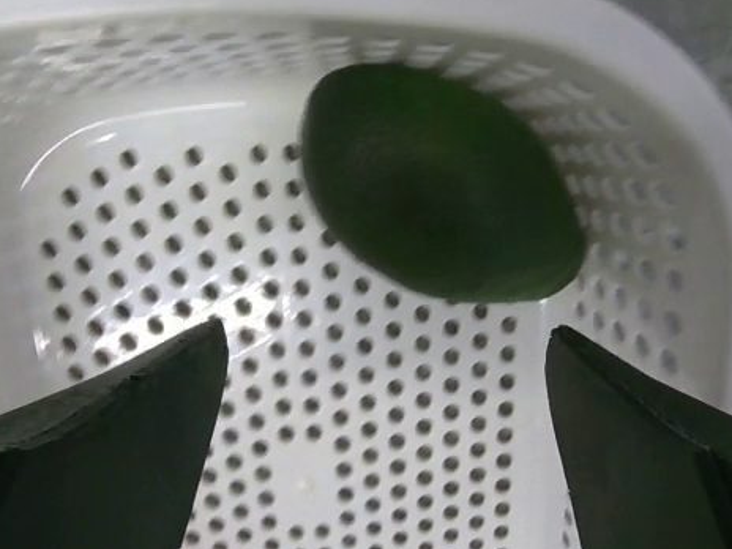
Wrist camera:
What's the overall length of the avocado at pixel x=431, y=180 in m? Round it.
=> It comes to about 0.09 m.
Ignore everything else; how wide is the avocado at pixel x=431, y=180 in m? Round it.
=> Around 0.05 m, I'd say.
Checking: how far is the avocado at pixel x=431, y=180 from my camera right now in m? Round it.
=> 0.16 m or so.
